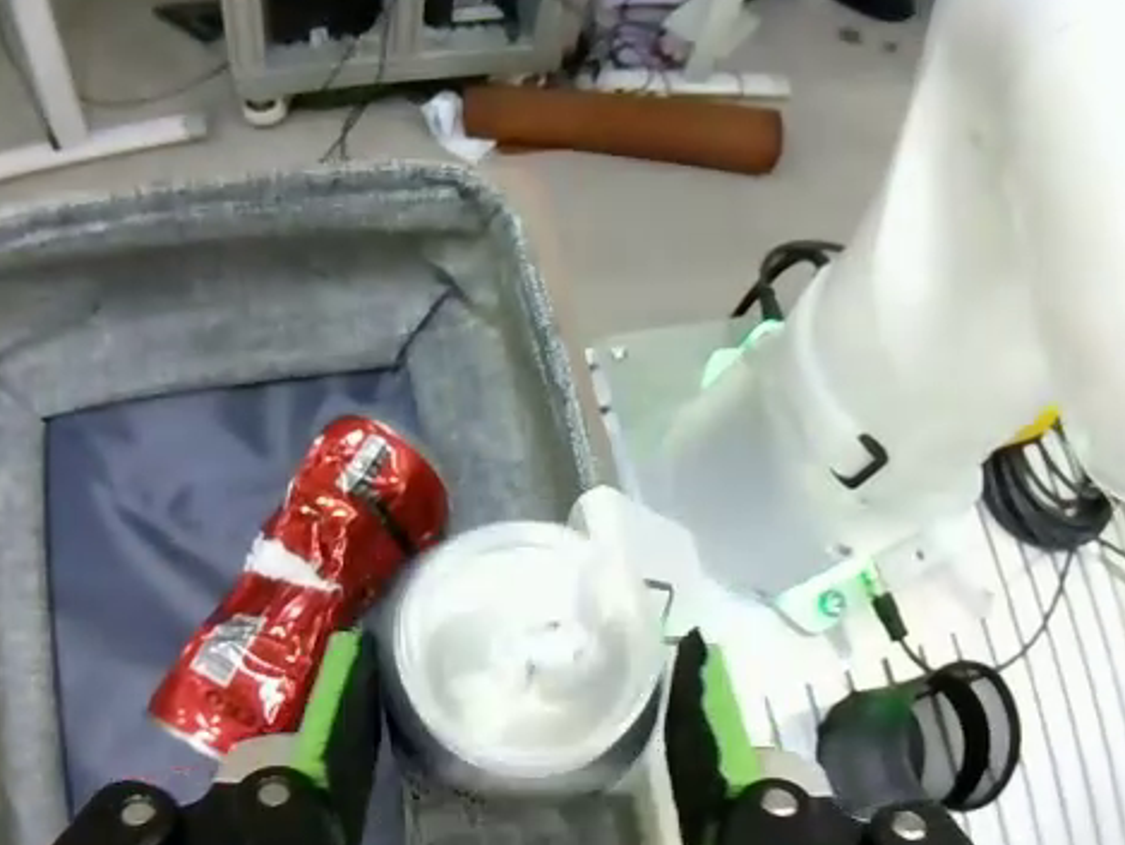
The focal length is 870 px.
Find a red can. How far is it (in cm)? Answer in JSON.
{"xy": [365, 505], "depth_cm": 30.0}
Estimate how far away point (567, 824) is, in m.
0.292
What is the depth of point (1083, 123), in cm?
17.8
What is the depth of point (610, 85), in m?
1.581
